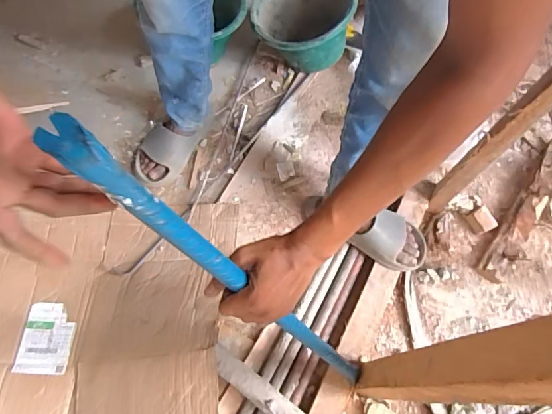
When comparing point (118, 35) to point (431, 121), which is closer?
point (431, 121)

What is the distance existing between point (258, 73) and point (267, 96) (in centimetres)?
8.0

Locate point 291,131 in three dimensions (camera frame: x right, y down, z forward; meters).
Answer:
(0.040, -0.200, 1.106)

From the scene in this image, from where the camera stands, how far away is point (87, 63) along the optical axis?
1.157m

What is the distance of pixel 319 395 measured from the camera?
2.765ft

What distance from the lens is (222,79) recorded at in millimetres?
1163

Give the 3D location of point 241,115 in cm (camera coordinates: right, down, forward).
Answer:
(-9.1, -24.3, 111.5)

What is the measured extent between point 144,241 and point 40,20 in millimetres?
748

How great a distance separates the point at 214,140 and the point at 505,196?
0.749m

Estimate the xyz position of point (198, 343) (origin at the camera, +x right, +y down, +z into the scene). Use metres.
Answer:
(-0.139, 0.243, 0.775)

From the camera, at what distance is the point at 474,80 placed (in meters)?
0.307

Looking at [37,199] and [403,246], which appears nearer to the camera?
[37,199]

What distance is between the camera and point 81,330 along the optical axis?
0.873 metres

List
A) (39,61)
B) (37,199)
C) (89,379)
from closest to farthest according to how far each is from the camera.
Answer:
(37,199) → (89,379) → (39,61)

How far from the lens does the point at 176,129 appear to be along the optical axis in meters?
1.008

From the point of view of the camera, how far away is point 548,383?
306mm

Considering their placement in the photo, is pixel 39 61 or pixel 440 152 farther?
pixel 39 61

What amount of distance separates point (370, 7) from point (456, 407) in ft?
2.507

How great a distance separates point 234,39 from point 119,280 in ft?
2.393

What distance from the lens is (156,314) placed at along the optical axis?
853 millimetres

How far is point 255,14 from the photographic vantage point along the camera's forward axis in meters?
1.085

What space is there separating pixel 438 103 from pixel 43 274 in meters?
0.876

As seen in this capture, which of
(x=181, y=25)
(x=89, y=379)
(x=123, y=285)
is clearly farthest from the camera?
(x=123, y=285)
